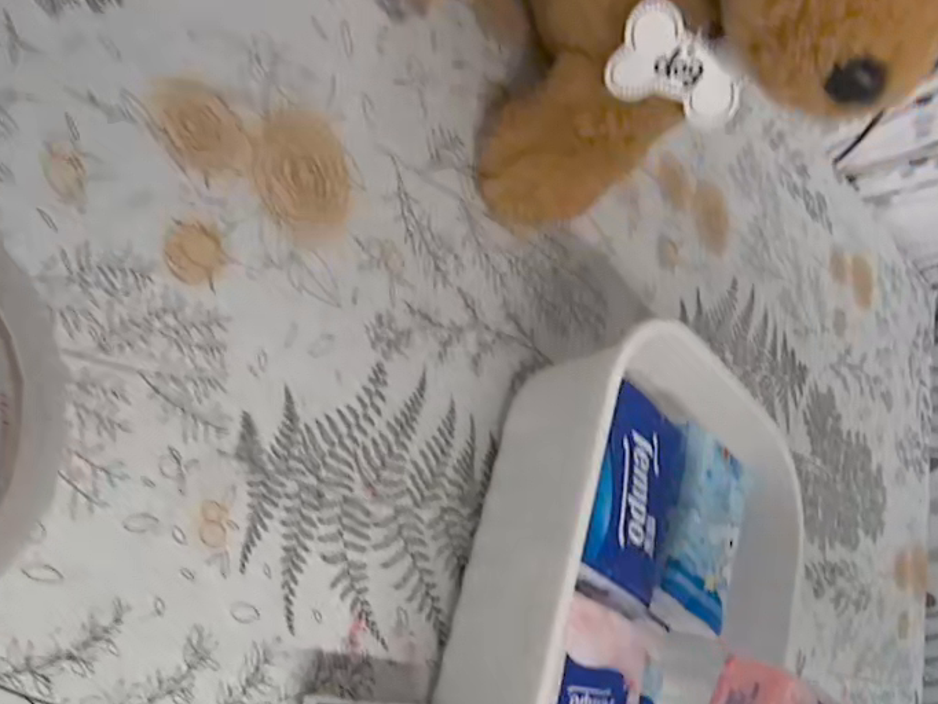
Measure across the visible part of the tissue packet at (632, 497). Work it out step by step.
Physical span ≈ 7.3 cm
Endpoints: (614, 593), (652, 401)
Span in the image = √((652 − 614)² + (593 − 401)²) = 196 px
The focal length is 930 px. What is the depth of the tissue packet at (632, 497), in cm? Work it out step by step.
Distance from the camera = focal length × physical span ÷ span in the image = 930 × 7.3 ÷ 196 = 34.6 cm
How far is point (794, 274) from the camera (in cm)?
60.3
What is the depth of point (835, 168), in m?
0.66
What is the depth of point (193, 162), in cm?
30.1
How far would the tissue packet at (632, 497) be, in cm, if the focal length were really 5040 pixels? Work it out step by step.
Distance from the camera = focal length × physical span ÷ span in the image = 5040 × 7.3 ÷ 196 = 187.7 cm
